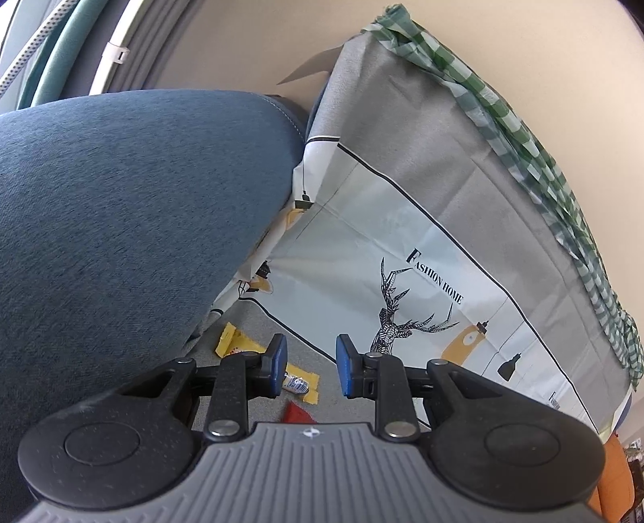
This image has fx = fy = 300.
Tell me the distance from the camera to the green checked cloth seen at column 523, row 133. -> ~14.2 inches
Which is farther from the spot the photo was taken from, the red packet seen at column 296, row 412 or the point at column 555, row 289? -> The point at column 555, row 289
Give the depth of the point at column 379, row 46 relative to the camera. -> ~13.0 inches
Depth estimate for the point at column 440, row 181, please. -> ~16.8 inches
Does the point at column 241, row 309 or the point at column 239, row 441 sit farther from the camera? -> The point at column 241, row 309
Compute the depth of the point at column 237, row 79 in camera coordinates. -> ~21.9 inches
